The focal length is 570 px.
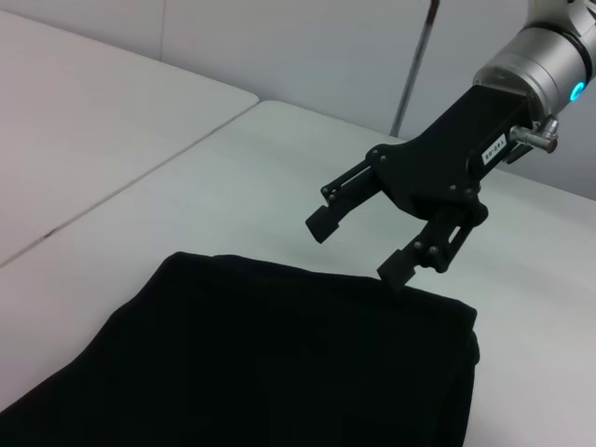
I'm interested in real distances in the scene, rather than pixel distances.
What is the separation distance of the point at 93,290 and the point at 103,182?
0.536ft

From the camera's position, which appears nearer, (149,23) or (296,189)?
(296,189)

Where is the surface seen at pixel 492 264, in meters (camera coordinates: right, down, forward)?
(0.199, 0.037, 0.567)

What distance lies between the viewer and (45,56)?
2.616 feet

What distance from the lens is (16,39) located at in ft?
2.727

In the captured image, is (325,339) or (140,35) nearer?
(325,339)

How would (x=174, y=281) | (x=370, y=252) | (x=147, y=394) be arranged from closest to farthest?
1. (x=147, y=394)
2. (x=174, y=281)
3. (x=370, y=252)

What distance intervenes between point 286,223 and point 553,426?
28.4 centimetres

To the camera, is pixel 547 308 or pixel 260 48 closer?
pixel 547 308

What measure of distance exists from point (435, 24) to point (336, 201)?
1.559 ft

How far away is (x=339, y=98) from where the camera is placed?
832mm

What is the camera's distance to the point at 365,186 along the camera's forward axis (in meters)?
0.379

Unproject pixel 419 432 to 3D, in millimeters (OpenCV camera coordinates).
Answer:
(79, 127, 354)

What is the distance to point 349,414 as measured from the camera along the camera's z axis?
0.355 m

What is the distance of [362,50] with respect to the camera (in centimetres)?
79.3

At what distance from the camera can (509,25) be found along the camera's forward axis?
72.7 cm

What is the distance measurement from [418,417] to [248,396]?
10.9 cm

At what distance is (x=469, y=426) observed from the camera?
37.7 cm

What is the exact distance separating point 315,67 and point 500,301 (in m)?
0.457

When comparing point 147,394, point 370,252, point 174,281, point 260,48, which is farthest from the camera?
point 260,48

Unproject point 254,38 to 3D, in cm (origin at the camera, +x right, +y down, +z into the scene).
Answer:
(-5.4, -27.5, 83.2)

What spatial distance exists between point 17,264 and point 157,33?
1.820ft

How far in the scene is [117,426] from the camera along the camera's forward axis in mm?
320
